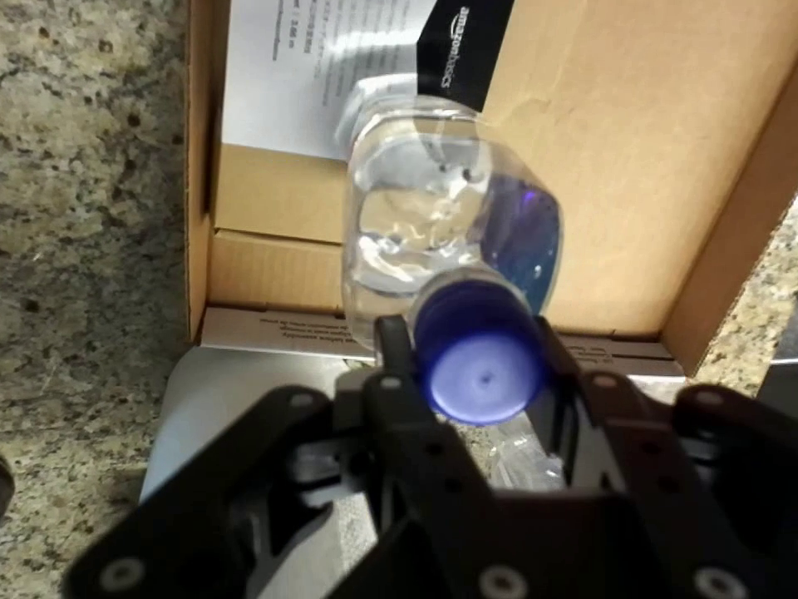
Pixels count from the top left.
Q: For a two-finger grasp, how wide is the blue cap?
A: 2.8 centimetres
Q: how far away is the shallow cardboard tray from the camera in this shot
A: 35.7 centimetres
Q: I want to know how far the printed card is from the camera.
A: 29.2 centimetres
